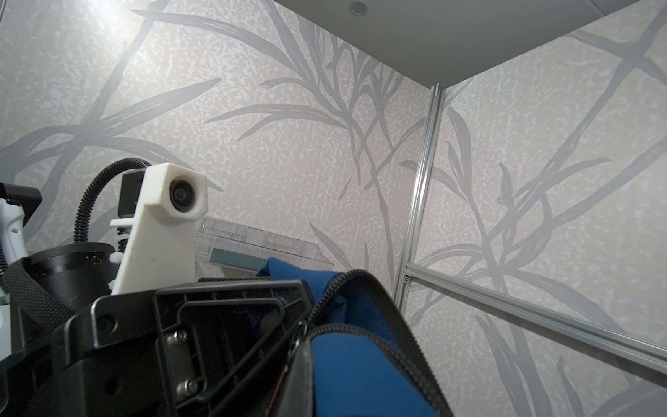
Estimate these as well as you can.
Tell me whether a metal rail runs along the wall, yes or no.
Yes, there is one
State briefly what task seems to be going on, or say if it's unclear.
Unclear, possibly handling a blue fabric item
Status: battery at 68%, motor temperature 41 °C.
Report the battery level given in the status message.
68%
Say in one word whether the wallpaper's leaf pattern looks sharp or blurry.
Sharp
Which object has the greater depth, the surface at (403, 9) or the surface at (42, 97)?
the surface at (403, 9)
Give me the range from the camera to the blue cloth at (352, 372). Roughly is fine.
7 cm
